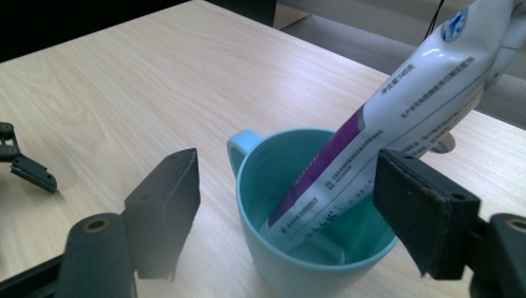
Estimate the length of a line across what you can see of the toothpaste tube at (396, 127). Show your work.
Actual size ≈ 3.4 cm
Opposite edges: (368, 100), (422, 153)
Apparent size = √((422 − 368)² + (153 − 100)²) = 76 px
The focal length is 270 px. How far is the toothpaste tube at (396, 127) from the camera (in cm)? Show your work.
Distance from the camera = focal length × actual size ÷ apparent size = 270 × 3.4 ÷ 76 = 12.1 cm
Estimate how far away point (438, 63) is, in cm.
10.6
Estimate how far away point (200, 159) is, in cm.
28.8
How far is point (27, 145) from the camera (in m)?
0.307
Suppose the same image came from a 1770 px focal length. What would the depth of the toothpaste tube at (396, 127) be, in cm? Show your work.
Distance from the camera = focal length × actual size ÷ apparent size = 1770 × 3.4 ÷ 76 = 79.2 cm
